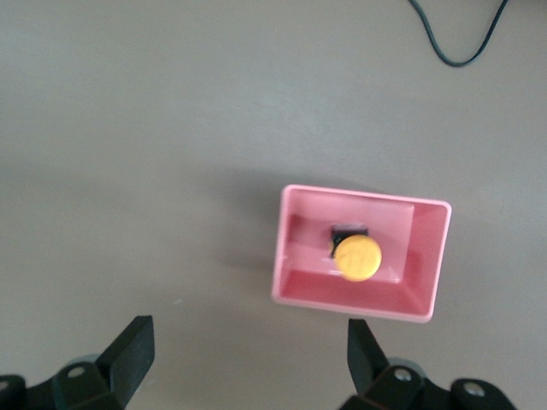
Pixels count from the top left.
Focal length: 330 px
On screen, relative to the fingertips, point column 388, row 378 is lower.
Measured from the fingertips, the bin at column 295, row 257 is 20.6 cm away.
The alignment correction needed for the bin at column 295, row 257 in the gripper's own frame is 3.4 cm right and 2.1 cm down.
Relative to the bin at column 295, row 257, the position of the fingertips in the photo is lower.
